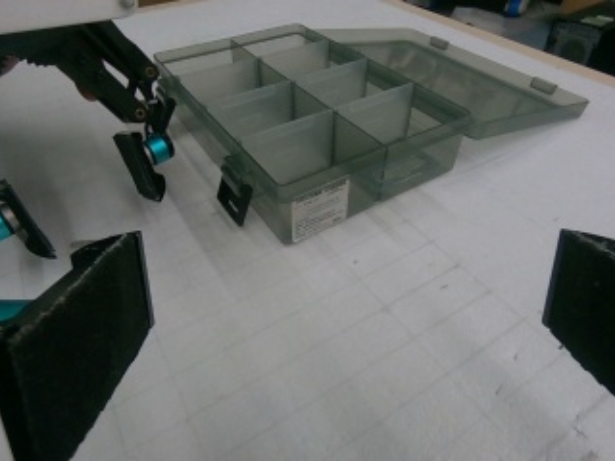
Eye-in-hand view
Which has the larger depth value, the box at pixel 318,206 or the point at 319,160?
Options: the point at 319,160 | the box at pixel 318,206
Answer:
the point at 319,160
From this vantage point, how far off is the point at 283,204?
Options: 402 mm | 102 mm | 202 mm
Answer:
202 mm
The point at 308,77 is how far from the camera?
Options: 953 mm | 633 mm | 421 mm | 280 mm
Answer:
280 mm
Estimate how far the point at 571,29 lies from the box at pixel 318,206 in the physical scene.
Options: 601 mm | 1267 mm
Answer:
1267 mm
